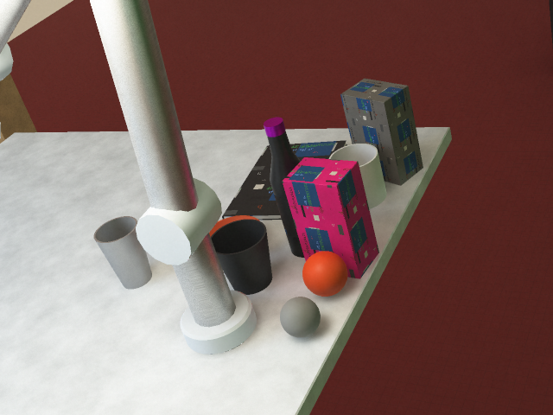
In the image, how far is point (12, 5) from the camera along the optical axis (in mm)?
891

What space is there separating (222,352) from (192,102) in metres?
3.423

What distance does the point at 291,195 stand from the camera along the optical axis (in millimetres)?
1166

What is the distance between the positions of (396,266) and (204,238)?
174.6cm

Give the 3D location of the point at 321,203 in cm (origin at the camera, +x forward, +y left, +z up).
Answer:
(114.2, -6.5, 0.6)

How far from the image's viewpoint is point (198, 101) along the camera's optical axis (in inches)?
174.12

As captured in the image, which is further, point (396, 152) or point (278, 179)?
point (396, 152)

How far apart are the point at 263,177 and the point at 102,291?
1.228ft

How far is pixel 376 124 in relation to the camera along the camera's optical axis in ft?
4.396

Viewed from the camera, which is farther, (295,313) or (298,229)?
(298,229)

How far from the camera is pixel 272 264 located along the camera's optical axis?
1281 millimetres

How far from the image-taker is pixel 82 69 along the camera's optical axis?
5.423 metres

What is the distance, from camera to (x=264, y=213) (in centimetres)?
140.1

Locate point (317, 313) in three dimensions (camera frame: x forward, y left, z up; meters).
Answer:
(1.096, -0.057, -0.146)

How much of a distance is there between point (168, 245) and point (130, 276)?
11.39 inches

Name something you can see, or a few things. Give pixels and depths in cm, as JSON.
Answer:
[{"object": "cup", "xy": [248, 263], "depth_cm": 118.9}]

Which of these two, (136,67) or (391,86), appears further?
(391,86)

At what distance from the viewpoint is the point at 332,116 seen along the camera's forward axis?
383.8 centimetres
